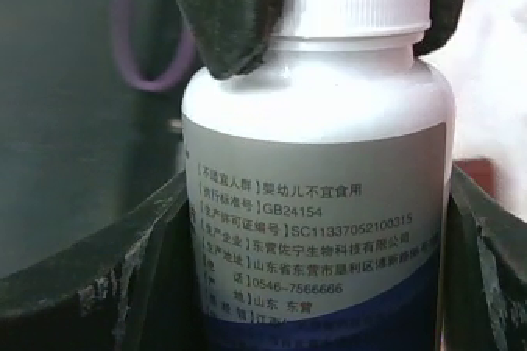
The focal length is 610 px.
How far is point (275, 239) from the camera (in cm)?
9.6
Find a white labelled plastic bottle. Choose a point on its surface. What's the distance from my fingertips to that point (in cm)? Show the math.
Where the fingertips would meet: at (325, 176), depth: about 14.9 cm
White labelled plastic bottle: at (317, 248), depth: about 9.6 cm
Forward = object depth - fingertip depth = 9.6 - 14.9 = -5.3 cm
Right of the fingertips: about 0.1 cm
Down from the fingertips: about 0.4 cm
Total distance = sqrt(forward^2 + right^2 + down^2) = sqrt((-5.3)^2 + 0.1^2 + 0.4^2) = 5.3 cm
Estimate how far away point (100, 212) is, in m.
0.482
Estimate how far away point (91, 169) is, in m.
0.500
